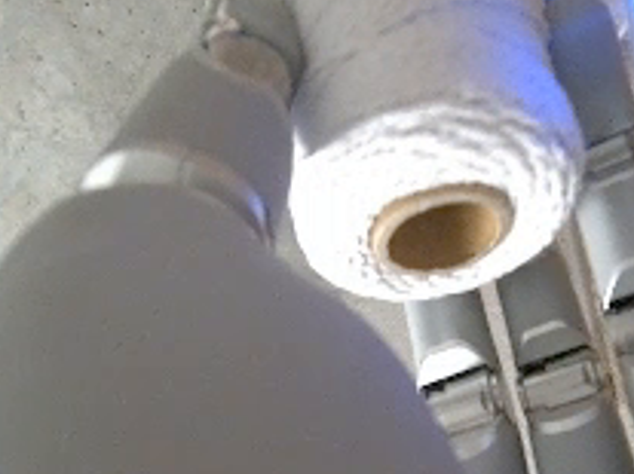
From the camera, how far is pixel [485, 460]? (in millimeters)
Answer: 121 mm
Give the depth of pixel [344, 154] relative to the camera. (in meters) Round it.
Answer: 0.11 m
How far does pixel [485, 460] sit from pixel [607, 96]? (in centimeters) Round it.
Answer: 7 cm
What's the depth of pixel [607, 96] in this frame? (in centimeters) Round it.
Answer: 12 cm
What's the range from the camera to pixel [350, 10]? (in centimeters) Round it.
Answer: 12 cm
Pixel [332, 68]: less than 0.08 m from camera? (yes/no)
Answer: no
